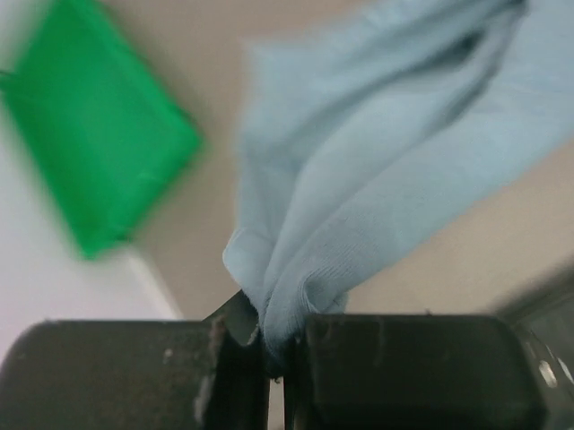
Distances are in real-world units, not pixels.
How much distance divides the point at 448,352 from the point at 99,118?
0.556 m

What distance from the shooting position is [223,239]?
1.416ft

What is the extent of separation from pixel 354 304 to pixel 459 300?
0.335ft

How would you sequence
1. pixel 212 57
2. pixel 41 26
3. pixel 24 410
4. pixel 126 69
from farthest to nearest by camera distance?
pixel 41 26, pixel 126 69, pixel 212 57, pixel 24 410

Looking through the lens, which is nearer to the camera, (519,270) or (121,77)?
(519,270)

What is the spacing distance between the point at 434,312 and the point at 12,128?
665 millimetres

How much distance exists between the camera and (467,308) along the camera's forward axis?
1.092 ft

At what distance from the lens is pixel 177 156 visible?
1.394 ft

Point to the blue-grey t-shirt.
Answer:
(377, 179)

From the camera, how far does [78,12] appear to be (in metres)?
0.486

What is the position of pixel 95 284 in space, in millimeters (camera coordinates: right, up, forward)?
(-276, -97, 502)

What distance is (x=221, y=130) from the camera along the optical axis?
1.379 ft

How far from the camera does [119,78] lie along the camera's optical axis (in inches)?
18.39

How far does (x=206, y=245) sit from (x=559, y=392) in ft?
1.262

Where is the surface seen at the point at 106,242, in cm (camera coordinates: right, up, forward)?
(-25.1, -3.5, 48.4)

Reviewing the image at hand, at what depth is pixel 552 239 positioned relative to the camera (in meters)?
0.302

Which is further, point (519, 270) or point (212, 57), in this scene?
point (212, 57)

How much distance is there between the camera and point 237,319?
80 mm
